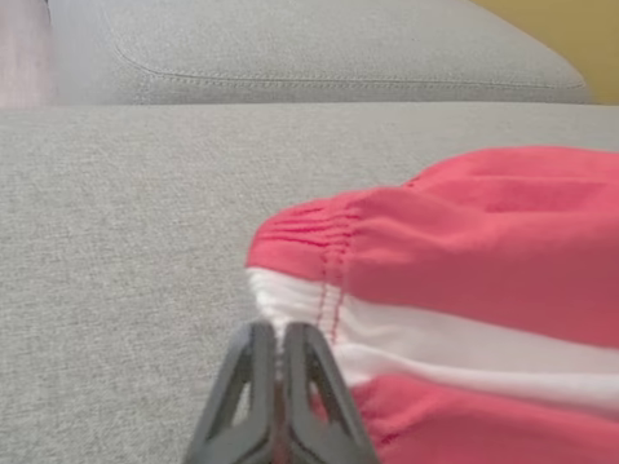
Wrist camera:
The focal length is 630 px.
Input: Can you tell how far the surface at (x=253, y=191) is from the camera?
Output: Around 11.3 inches.
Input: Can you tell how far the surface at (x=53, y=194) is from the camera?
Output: Around 10.5 inches.
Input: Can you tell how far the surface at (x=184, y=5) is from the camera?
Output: Around 26.0 inches.
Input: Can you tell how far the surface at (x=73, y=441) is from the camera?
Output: Around 6.4 inches.
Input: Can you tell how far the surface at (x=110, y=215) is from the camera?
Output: Around 10.1 inches.
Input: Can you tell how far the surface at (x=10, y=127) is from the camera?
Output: Around 12.7 inches.
